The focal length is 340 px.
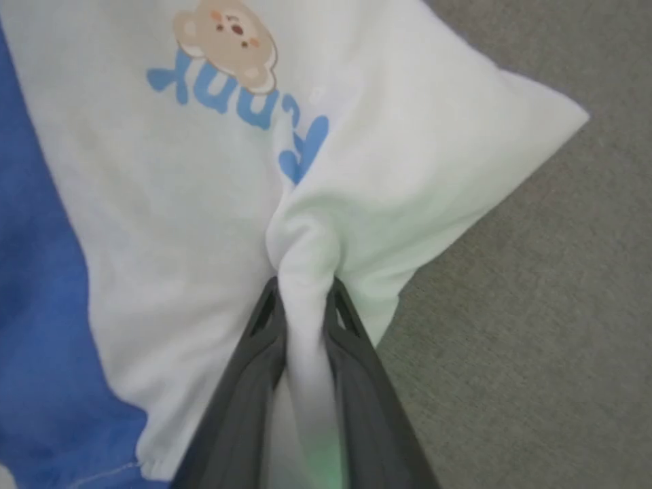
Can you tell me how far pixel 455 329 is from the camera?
12.7 cm

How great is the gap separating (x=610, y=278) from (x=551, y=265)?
31mm

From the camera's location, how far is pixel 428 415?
126 mm

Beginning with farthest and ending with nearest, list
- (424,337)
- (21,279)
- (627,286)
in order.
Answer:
(627,286), (424,337), (21,279)

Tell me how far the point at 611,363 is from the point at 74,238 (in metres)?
0.208

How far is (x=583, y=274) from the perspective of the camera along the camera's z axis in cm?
14.0

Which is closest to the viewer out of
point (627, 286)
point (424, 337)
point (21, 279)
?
point (21, 279)

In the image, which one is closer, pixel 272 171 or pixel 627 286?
pixel 272 171

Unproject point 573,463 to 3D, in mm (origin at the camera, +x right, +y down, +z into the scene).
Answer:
(102, 91, 141)

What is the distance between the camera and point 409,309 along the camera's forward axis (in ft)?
0.402

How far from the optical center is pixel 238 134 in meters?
0.104

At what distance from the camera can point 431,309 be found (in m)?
0.124

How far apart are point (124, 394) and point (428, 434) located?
0.106 meters

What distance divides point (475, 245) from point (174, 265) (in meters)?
0.105

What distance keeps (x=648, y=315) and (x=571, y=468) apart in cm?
7.4

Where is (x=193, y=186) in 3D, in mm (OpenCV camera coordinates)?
(-42, -18, 102)

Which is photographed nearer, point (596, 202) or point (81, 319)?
point (81, 319)

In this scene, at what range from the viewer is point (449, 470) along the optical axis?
129 millimetres

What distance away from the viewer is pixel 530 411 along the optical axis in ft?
0.444

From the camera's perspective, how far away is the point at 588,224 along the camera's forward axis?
0.461 feet

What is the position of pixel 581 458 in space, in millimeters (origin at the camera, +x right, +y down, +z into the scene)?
(106, 89, 142)

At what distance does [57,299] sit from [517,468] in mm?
176

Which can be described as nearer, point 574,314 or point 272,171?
point 272,171
